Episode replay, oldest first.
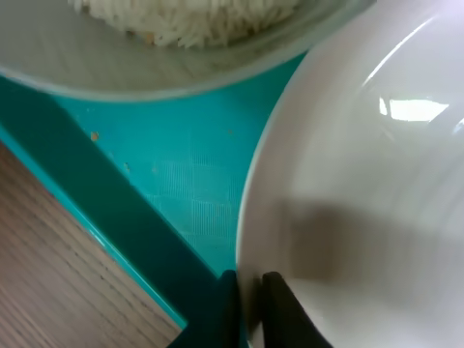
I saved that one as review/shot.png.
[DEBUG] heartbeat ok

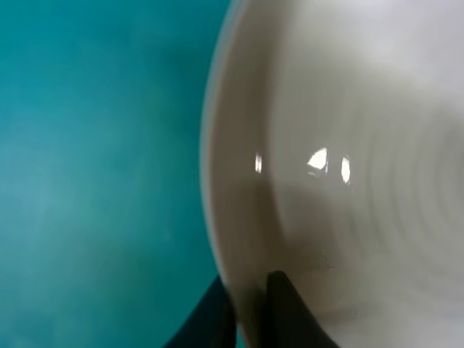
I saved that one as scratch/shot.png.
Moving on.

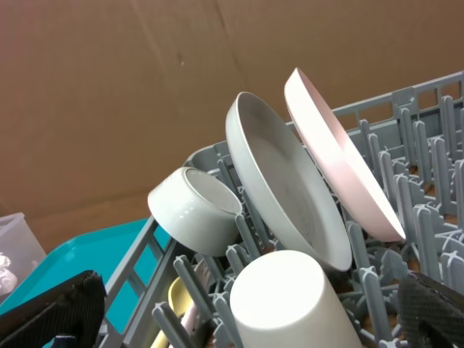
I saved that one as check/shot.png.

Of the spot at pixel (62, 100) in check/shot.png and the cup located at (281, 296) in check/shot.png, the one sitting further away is the spot at pixel (62, 100) in check/shot.png.
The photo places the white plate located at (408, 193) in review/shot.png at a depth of 91 millimeters.
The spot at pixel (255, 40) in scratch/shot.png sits 84 millimeters from the camera.
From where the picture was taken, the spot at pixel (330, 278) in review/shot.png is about 101 millimeters away.
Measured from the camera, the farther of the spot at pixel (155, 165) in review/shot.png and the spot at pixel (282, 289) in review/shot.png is the spot at pixel (155, 165) in review/shot.png.
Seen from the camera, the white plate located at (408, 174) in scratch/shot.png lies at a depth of 92 millimeters.
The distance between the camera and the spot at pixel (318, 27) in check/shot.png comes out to 506 millimeters.
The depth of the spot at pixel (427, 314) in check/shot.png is 77 millimeters.
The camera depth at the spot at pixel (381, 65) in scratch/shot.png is 87 millimeters.
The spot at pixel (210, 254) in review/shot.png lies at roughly 114 millimeters from the camera.
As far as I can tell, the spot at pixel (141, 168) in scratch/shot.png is 97 millimeters from the camera.
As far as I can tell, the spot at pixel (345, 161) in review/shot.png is 91 millimeters from the camera.
